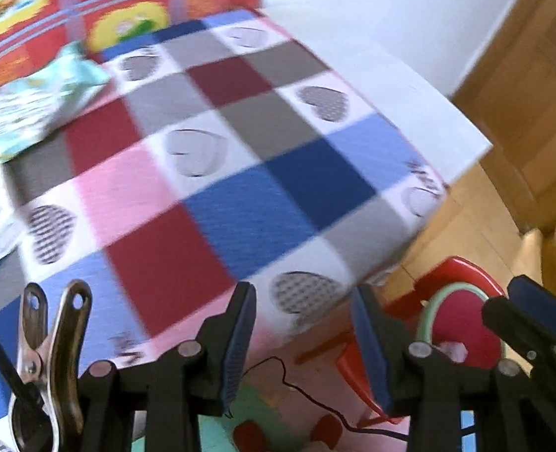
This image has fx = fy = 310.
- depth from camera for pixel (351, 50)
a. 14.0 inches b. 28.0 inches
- a. 14.0 inches
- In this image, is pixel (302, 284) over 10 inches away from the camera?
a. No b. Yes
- a. No
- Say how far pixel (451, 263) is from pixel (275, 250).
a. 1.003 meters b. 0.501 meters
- b. 0.501 meters
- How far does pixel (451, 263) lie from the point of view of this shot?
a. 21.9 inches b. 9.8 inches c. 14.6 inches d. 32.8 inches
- a. 21.9 inches
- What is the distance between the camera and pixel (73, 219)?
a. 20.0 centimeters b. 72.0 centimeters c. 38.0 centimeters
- a. 20.0 centimeters
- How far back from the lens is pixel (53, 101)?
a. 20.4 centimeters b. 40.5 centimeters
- a. 20.4 centimeters
